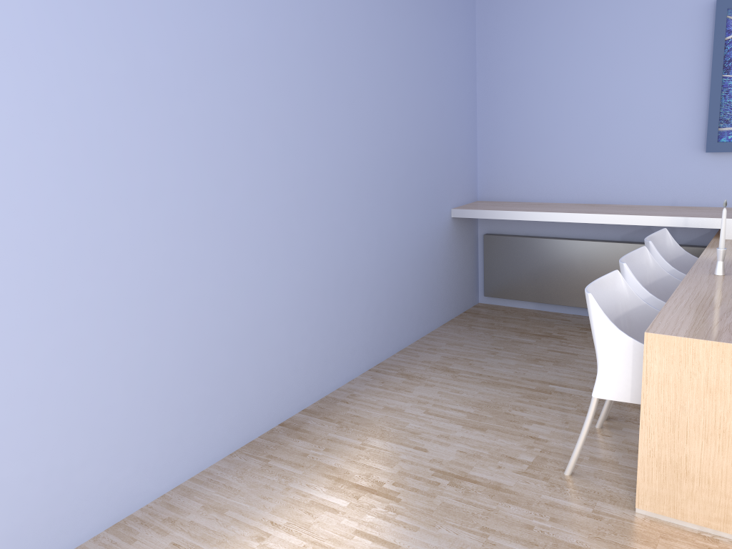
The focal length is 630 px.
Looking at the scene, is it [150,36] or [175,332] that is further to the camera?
[175,332]

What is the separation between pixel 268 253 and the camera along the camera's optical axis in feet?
10.1

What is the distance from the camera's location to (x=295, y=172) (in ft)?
10.5

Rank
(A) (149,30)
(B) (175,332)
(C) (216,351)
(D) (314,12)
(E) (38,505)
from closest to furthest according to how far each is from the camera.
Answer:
(E) (38,505)
(A) (149,30)
(B) (175,332)
(C) (216,351)
(D) (314,12)

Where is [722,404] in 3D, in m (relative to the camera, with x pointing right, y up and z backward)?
(1.20, -0.44, -2.14)

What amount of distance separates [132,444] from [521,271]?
10.6 ft

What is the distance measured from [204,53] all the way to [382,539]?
2.06 metres

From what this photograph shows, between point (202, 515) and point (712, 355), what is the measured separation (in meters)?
1.98

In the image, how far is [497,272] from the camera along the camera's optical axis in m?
4.98

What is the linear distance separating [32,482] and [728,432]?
2398mm

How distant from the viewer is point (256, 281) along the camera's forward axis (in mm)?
3039

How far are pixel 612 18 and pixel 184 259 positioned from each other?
3271 millimetres

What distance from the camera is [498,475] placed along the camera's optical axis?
8.84 ft

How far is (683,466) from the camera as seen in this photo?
2.26m

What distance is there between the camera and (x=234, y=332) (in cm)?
295

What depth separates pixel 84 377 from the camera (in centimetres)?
234

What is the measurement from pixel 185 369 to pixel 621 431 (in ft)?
6.69

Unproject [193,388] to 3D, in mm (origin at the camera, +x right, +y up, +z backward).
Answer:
(-754, -498, -2770)

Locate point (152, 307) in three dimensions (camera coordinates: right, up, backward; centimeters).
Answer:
(-86, -13, -256)

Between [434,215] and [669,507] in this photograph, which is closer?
[669,507]

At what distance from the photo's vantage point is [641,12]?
409 centimetres

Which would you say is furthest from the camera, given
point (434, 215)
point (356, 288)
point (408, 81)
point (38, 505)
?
point (434, 215)

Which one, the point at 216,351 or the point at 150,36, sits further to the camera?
the point at 216,351
